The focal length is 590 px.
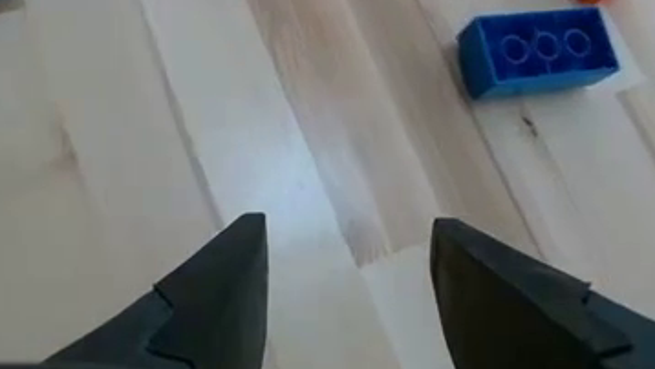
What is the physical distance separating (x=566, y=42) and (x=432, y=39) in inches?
2.27

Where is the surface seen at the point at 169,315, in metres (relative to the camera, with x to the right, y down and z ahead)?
(-0.018, 0.015, 0.069)

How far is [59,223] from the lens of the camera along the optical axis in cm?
21.5

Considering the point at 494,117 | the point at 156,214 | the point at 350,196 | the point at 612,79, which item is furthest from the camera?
the point at 612,79

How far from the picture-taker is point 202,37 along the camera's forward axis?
0.244m

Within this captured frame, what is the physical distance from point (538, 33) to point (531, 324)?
0.713ft

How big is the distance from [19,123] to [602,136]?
0.254 meters

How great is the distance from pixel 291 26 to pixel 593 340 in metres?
0.214

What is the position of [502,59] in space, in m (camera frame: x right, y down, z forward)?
(0.075, -0.054, 0.255)

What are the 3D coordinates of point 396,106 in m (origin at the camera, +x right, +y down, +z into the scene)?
(0.030, -0.034, 0.259)

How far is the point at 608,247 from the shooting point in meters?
0.270

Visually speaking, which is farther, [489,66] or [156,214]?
[489,66]

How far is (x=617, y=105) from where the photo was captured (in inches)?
11.36

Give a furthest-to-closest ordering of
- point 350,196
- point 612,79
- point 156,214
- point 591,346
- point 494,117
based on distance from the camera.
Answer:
point 612,79 > point 494,117 > point 350,196 > point 156,214 > point 591,346

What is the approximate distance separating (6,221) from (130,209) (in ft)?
0.144

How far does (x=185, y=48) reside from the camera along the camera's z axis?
0.792ft

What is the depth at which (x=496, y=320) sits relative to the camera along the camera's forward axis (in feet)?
0.264

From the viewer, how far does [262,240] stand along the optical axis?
0.096 m

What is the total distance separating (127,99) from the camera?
0.231 m

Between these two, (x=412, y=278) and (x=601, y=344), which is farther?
(x=412, y=278)

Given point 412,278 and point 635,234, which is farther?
point 635,234

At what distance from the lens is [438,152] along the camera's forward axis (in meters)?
0.260
